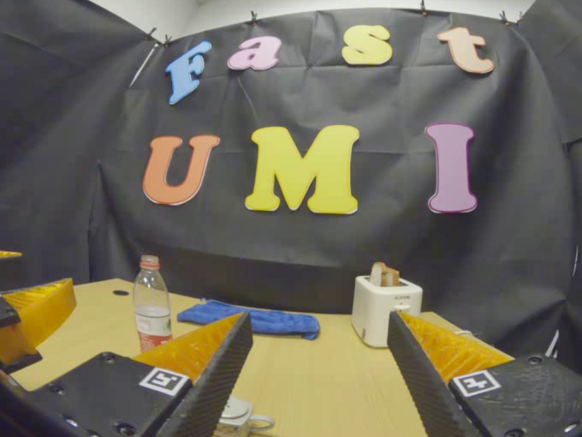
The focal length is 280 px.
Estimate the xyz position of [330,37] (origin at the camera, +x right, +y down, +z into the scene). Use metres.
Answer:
(0.136, -0.826, 0.865)

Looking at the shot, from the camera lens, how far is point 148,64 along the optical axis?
1.105 metres

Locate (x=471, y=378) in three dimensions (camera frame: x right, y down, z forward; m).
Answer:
(0.057, 0.064, 0.062)

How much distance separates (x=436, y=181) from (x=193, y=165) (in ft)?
2.662

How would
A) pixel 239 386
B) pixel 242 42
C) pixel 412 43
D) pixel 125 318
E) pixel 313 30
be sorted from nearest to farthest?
pixel 239 386
pixel 125 318
pixel 412 43
pixel 313 30
pixel 242 42

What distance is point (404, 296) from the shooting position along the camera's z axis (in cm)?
51.0

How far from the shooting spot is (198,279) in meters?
0.865

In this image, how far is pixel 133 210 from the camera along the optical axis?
0.947m

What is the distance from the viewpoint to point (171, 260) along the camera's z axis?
0.891m

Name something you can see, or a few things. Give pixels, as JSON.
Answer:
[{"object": "small grey teapot", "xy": [236, 419]}]

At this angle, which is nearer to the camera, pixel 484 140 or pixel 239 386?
pixel 239 386

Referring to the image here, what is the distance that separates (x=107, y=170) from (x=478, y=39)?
5.555 ft

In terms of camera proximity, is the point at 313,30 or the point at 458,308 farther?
the point at 313,30

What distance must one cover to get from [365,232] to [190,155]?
0.685 m

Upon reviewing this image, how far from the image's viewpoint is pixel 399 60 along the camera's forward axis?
77.5 centimetres

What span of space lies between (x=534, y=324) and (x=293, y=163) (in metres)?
0.998

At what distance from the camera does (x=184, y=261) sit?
2.886ft

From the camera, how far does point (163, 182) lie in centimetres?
94.1
